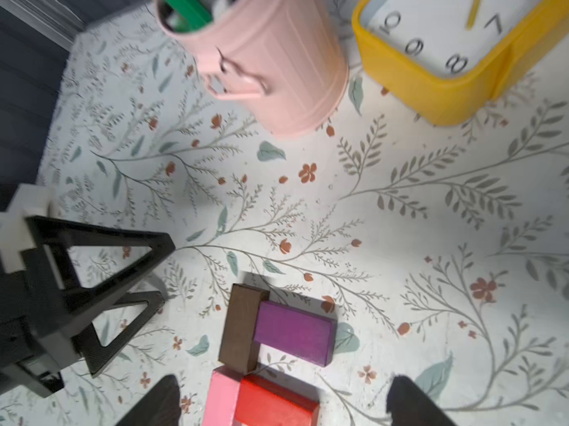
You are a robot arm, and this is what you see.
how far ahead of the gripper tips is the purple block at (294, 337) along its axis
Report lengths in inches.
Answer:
3.4 in
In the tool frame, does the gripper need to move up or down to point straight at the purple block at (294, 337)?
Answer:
down
